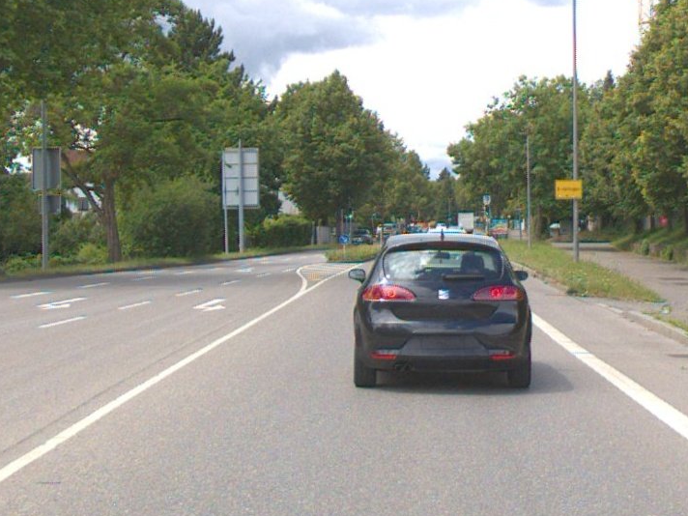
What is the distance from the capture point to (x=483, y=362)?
45.8ft

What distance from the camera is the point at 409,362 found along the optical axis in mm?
14078

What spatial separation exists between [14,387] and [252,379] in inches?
97.7

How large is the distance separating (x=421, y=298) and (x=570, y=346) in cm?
761

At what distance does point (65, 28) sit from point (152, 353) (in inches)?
1014

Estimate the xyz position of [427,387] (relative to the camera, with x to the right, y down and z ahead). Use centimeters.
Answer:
(83, 122, 1537)

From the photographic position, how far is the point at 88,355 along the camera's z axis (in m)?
19.6

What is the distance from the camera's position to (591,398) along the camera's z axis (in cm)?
1423

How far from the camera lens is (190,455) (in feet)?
35.3

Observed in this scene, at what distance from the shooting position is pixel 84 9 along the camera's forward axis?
47.6m

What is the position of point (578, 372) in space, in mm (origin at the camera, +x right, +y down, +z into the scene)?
(2573, 1193, 17040)

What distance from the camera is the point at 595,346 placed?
2119 cm

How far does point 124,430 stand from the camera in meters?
12.1

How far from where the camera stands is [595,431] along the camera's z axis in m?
11.9

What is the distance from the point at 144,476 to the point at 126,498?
762 mm

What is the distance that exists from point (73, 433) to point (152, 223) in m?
61.5

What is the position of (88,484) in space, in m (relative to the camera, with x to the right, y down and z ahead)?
(-1.54, 1.30, 9.53)
